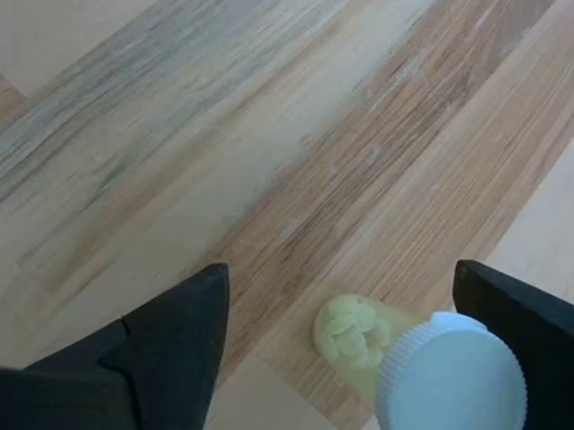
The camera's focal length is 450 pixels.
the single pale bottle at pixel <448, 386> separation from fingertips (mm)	43
